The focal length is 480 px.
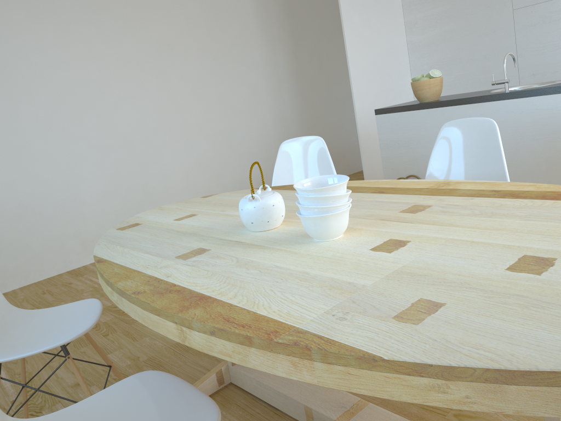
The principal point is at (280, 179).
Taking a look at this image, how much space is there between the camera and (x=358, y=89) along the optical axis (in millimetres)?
4582

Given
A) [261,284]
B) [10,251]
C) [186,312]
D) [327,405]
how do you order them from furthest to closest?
[10,251] → [327,405] → [261,284] → [186,312]

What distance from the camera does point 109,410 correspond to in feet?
3.82

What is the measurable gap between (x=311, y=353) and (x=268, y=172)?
16.0ft

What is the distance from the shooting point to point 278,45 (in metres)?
5.70

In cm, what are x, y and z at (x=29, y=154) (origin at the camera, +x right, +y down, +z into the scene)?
(-206, -21, 398)

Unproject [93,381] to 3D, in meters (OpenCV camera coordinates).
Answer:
(-0.86, 0.93, 2.24)

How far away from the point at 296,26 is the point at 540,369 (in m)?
5.69

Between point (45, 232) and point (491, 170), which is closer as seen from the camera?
point (491, 170)

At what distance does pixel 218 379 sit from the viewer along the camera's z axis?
197 cm

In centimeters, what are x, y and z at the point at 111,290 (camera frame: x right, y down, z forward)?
(-45, 29, 129)

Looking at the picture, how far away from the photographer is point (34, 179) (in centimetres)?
401

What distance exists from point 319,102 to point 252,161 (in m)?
1.31

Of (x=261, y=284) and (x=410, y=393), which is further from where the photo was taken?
(x=261, y=284)

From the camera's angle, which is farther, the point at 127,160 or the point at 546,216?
the point at 127,160

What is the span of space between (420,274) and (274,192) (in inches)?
26.0

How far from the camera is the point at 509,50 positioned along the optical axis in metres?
4.33

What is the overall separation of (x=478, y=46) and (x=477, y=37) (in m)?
0.08

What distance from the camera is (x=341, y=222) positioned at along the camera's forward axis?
1.27 metres

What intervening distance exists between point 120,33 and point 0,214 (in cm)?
189

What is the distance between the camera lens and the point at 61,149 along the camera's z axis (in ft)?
13.6

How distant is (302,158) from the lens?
2720 millimetres

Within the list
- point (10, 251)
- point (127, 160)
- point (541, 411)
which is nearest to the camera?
point (541, 411)
